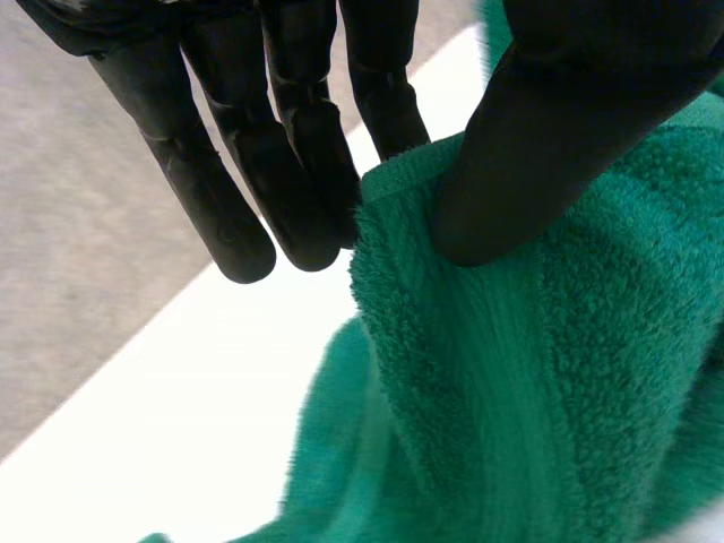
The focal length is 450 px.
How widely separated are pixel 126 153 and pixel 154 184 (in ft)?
0.181

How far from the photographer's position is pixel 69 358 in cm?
61.8

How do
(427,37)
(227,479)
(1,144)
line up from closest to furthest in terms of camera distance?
1. (227,479)
2. (1,144)
3. (427,37)

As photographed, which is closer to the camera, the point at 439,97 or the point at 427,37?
the point at 439,97

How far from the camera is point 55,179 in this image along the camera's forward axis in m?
0.584

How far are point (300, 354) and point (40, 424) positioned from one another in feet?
1.424

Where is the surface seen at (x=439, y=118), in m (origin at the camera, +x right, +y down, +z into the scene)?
(0.112, -0.231, 0.652)

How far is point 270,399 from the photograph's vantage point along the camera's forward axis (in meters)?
0.420

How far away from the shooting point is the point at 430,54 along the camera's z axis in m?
0.866

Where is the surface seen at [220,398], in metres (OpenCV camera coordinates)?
(-0.148, 0.128, 0.457)

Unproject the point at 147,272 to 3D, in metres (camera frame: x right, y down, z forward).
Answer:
(-0.320, -0.005, 0.656)

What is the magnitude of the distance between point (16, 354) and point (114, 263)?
16.9 centimetres

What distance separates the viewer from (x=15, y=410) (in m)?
0.593

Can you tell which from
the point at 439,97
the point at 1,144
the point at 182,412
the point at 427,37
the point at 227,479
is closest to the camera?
the point at 227,479

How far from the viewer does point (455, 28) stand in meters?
0.890

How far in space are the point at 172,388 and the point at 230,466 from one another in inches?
6.25

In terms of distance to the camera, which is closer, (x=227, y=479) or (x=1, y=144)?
(x=227, y=479)

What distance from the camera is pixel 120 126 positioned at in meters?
0.614

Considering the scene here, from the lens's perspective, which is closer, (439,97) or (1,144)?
(1,144)

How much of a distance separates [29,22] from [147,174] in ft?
0.717

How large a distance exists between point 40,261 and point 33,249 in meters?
0.018

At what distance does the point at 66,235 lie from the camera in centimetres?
59.8

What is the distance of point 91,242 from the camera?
614 millimetres
